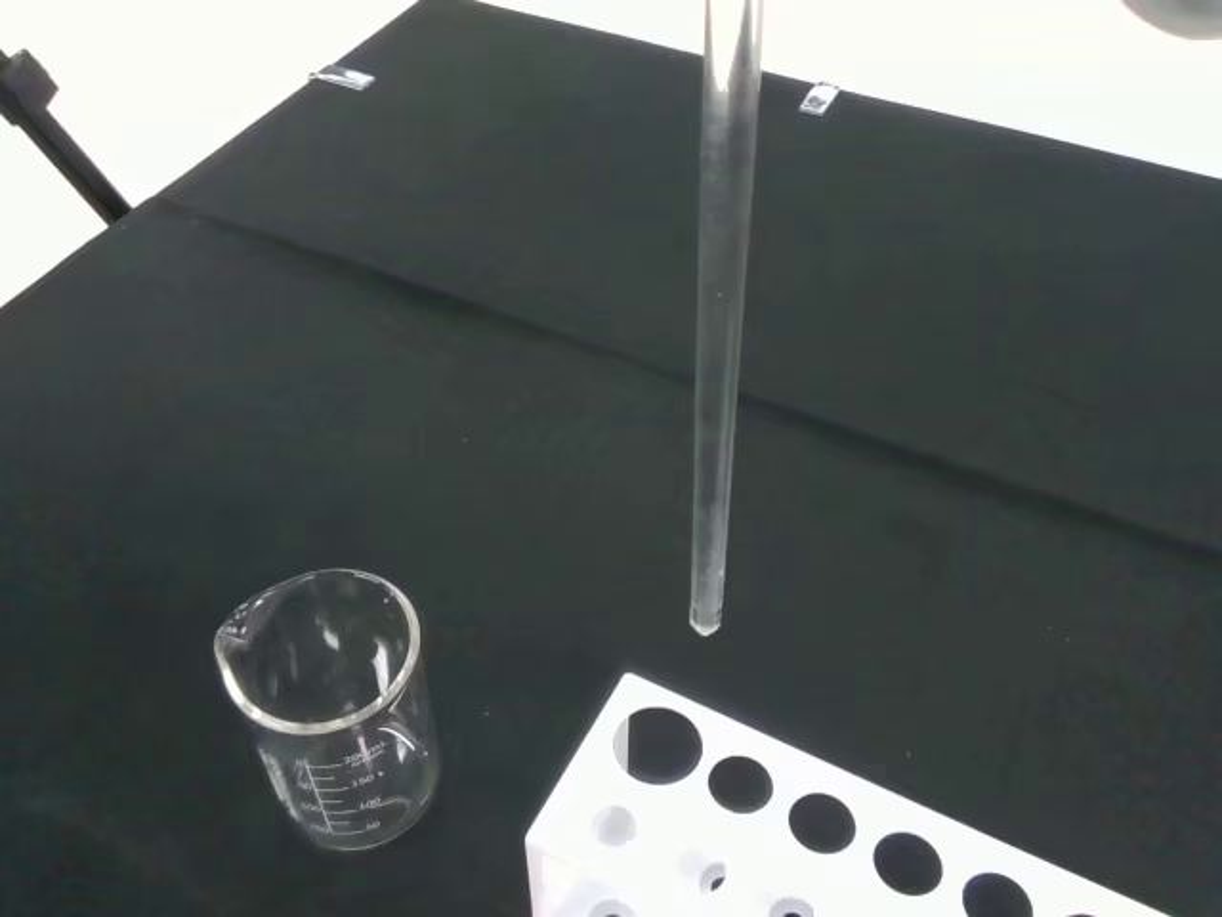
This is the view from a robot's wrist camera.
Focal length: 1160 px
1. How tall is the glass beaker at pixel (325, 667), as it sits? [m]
0.098
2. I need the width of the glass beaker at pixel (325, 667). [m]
0.063
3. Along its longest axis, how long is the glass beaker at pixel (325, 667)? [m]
0.112
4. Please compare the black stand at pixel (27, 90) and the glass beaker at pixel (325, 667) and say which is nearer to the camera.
glass beaker
